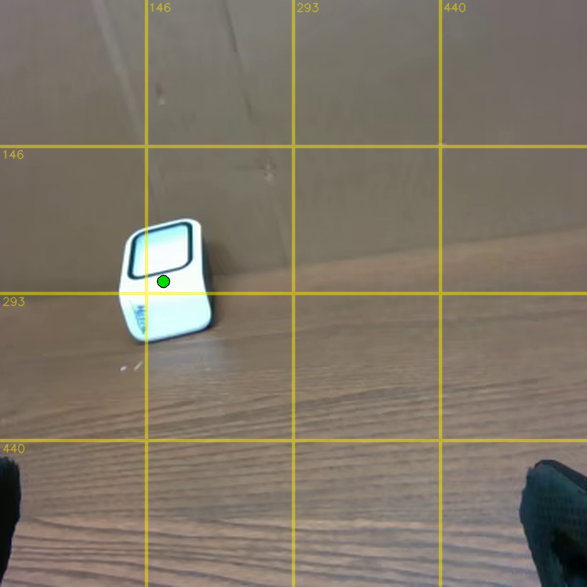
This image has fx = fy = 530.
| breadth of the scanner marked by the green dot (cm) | 9 |
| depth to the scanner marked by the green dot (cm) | 54 |
